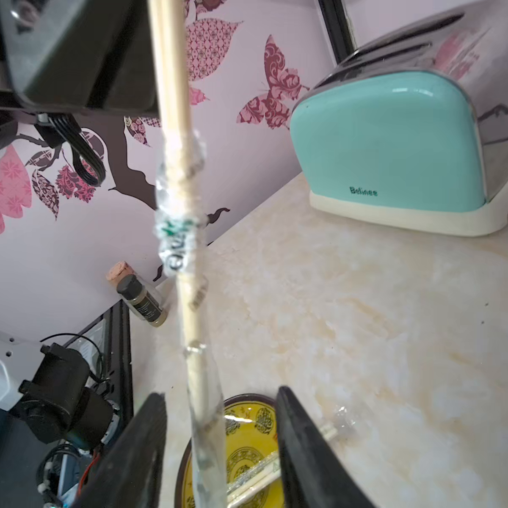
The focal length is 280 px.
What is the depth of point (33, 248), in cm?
61.4
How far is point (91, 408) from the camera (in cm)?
39.3
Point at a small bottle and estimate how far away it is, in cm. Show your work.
Pixel: (132, 290)
Edge pixels: (122, 279), (162, 323)
Apparent span = sqrt((162 - 122)^2 + (323 - 279)^2) = 59 px
Physical span ≈ 11.2 cm
Depth = focal length * physical span / apparent span = 280 * 11.2 / 59 = 53.2 cm
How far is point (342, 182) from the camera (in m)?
0.428
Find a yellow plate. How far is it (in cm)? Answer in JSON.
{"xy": [250, 409], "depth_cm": 32.5}
